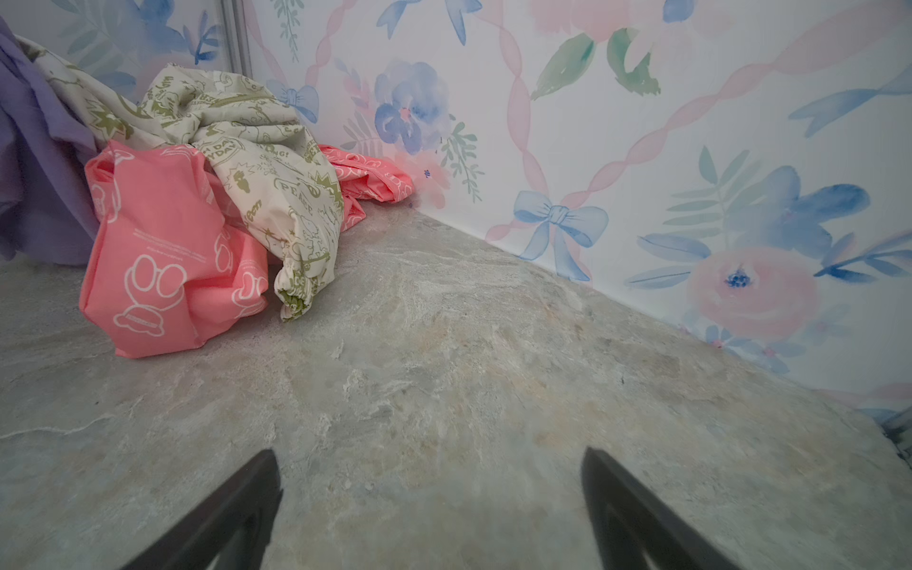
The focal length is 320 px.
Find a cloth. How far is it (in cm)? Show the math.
Position in the image: (175, 274)
Edge pixels: (171, 351), (180, 145)
Span in the image = √((180 - 171)² + (351 - 145)²) = 206 px
Actual span ≈ 18.0 cm
Depth = focal length × actual span / span in the image = 320 × 18.0 / 206 = 28.0 cm
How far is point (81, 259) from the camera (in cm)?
33.6
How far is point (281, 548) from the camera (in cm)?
20.7
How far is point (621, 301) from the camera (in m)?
0.521
